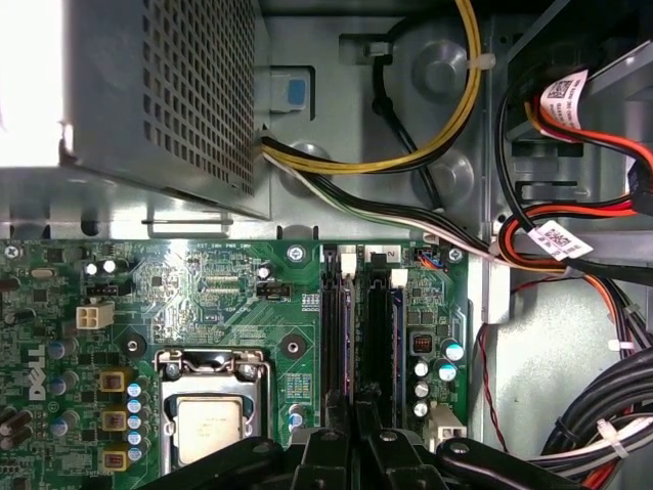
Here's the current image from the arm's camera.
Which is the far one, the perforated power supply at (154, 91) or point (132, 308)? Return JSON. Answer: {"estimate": "point (132, 308)"}
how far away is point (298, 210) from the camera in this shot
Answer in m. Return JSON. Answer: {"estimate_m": 0.196}
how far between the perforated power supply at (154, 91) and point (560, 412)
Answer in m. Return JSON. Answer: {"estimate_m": 0.229}
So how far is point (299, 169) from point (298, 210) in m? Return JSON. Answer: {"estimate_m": 0.027}
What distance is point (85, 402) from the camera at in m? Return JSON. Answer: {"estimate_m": 0.188}
